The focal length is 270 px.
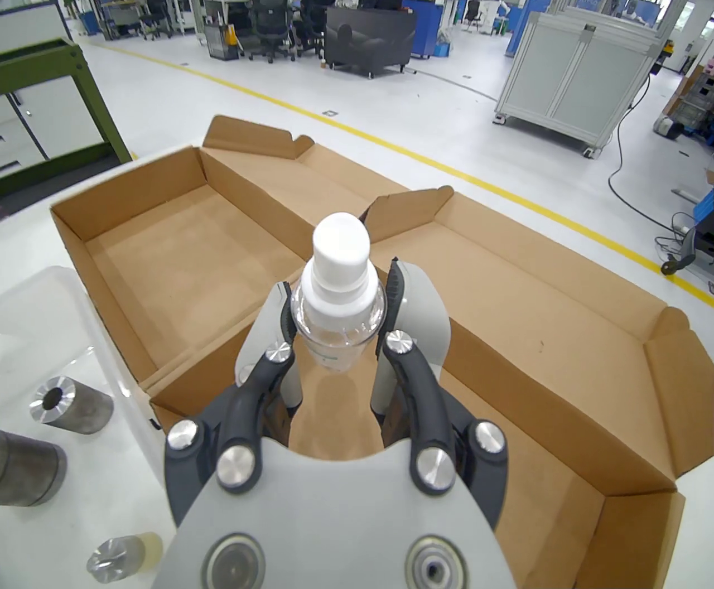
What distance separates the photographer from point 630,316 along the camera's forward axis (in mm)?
303

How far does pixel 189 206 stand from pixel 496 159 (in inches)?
84.10

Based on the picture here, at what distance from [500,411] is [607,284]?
0.23m

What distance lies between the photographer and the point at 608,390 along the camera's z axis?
8.44 inches

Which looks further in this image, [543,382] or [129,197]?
[129,197]

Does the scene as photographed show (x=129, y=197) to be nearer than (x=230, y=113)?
Yes

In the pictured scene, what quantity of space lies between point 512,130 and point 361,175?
8.513 feet

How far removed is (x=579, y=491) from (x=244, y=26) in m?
5.11

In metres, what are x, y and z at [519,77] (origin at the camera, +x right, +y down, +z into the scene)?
(1.472, -1.753, 2.087)

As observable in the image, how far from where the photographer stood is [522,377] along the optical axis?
0.684 feet

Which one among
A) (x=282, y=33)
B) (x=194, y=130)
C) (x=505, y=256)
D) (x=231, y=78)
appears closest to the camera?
(x=505, y=256)

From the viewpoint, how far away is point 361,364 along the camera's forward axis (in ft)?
0.90

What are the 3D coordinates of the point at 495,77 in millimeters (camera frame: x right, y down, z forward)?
(2141, -2960, 3574)

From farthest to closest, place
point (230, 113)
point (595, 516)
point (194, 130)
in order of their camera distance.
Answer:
point (230, 113) → point (194, 130) → point (595, 516)

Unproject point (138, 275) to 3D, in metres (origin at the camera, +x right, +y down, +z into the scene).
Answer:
(-0.265, -0.012, 0.336)

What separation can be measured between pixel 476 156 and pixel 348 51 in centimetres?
222.8

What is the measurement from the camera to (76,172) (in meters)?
0.82

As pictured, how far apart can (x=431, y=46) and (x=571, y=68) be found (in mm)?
2709

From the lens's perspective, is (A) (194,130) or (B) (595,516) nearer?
(B) (595,516)

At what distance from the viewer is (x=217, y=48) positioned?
11.365ft

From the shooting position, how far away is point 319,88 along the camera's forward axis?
2.70 m

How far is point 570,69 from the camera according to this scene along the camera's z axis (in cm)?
182.4

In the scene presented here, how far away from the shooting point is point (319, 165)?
0.54 metres
